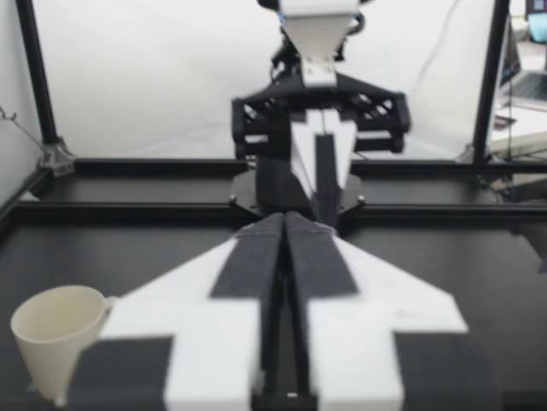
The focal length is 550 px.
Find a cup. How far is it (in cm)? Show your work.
Position in the image: (57, 323)
Edges: (28, 370), (79, 286)
Size in pixels = √((79 - 28)² + (370 - 286)²) = 98 px
Real size ≈ 8.1 cm
Depth = focal length × real size / size in pixels = 550 × 8.1 / 98 = 45.5 cm
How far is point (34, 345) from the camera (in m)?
0.434
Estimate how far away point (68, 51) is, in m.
0.881
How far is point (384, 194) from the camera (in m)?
0.841
